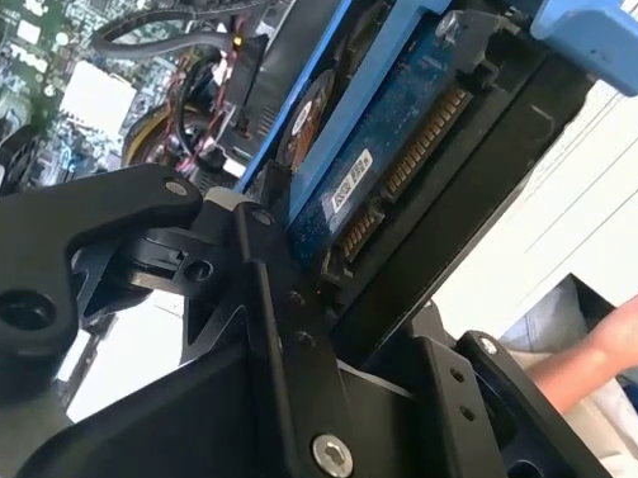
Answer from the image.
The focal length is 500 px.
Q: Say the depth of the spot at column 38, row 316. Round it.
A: Its depth is about 7 centimetres.
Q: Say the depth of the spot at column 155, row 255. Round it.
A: Its depth is about 10 centimetres.
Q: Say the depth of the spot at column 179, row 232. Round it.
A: Its depth is about 10 centimetres.
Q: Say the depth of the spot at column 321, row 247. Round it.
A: Its depth is about 11 centimetres.
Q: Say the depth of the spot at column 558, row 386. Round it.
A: Its depth is about 64 centimetres.
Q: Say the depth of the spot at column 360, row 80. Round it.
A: Its depth is about 13 centimetres.
